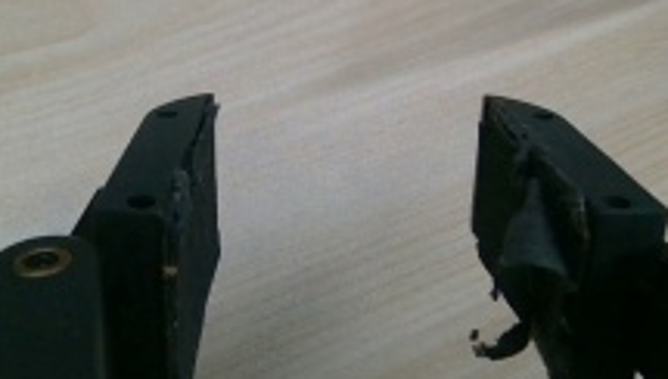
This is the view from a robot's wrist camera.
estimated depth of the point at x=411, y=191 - 155 mm.
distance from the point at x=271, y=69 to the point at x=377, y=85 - 26 mm.
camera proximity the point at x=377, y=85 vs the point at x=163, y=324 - The point at x=163, y=324.
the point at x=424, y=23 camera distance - 177 mm.
